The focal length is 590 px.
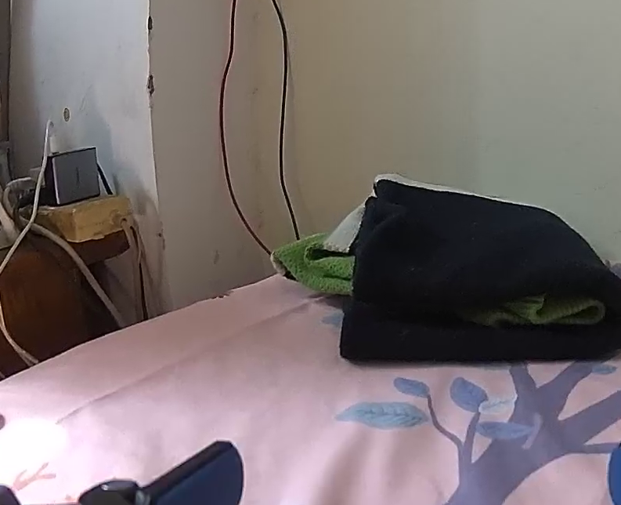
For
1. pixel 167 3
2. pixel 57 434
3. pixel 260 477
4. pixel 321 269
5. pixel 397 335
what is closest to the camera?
pixel 260 477

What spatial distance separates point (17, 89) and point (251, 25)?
13.99 inches

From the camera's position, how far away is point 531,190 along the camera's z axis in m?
0.495

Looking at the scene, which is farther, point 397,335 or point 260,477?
point 397,335

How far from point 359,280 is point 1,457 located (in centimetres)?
22.6

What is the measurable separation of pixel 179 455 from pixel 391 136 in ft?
1.325

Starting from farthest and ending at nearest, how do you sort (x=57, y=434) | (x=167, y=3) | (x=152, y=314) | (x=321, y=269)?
(x=152, y=314), (x=167, y=3), (x=321, y=269), (x=57, y=434)

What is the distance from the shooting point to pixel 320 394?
30.8 centimetres

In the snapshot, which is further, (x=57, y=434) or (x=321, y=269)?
(x=321, y=269)

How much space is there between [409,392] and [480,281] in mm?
74

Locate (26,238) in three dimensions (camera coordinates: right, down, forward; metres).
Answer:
(-0.286, -0.019, 0.536)

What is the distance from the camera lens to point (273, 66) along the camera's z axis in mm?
614

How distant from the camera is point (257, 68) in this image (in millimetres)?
616

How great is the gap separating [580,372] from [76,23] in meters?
0.591

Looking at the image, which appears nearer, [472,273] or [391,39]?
[472,273]

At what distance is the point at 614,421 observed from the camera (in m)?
0.252

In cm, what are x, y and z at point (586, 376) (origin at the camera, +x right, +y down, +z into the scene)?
(15.4, 6.9, 29.9)

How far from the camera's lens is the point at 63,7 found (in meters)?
0.588

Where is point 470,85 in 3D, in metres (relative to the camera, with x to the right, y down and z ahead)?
(0.140, -0.155, 0.507)

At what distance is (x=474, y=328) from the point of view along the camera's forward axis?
0.326 meters

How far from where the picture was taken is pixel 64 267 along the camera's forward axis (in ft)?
1.818

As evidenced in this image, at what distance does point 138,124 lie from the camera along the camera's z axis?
540mm

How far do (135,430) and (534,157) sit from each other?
392 mm
